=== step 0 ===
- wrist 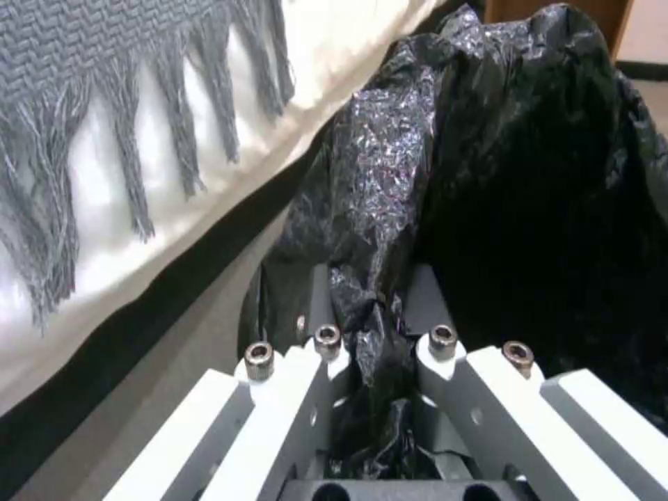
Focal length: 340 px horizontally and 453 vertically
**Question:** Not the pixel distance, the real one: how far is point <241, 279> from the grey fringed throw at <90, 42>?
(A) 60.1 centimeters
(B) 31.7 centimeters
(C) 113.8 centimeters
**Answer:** (B)

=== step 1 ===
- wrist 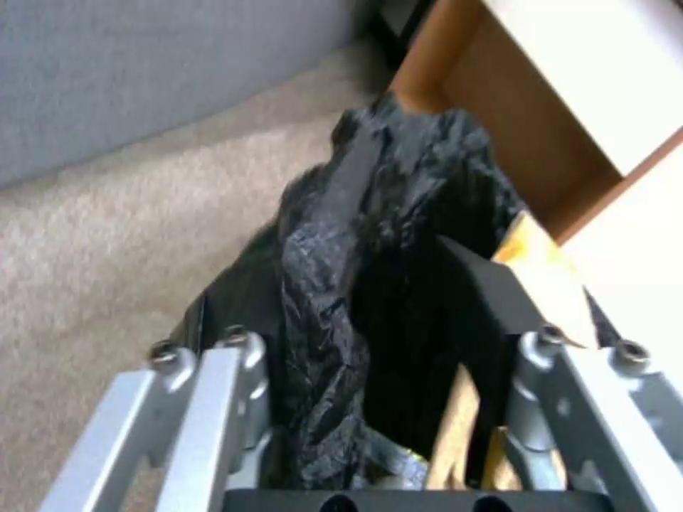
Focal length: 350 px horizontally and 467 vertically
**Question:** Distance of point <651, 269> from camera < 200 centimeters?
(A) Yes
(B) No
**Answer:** (A)

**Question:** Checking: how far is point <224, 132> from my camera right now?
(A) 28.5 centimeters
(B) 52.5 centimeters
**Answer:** (B)

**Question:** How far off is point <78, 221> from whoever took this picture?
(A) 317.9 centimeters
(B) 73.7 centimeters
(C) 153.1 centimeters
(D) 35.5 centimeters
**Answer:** (D)

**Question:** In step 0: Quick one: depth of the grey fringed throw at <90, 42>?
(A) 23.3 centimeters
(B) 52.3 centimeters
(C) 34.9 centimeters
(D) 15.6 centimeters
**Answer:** (A)

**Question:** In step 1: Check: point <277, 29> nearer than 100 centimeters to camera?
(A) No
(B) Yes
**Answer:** (B)

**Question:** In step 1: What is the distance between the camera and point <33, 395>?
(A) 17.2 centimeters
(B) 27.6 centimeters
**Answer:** (B)

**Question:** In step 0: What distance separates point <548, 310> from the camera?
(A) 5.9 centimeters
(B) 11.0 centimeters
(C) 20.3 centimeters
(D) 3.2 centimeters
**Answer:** (C)

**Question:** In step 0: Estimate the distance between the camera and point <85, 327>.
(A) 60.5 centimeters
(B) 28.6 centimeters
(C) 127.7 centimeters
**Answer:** (B)

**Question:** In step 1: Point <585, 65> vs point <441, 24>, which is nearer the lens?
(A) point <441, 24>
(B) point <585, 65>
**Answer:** (B)

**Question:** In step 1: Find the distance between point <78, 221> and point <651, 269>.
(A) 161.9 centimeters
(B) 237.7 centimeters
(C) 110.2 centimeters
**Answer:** (C)

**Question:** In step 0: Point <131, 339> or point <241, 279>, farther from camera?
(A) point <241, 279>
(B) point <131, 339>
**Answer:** (A)

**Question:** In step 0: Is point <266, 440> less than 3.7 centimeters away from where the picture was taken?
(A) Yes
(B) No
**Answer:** (B)

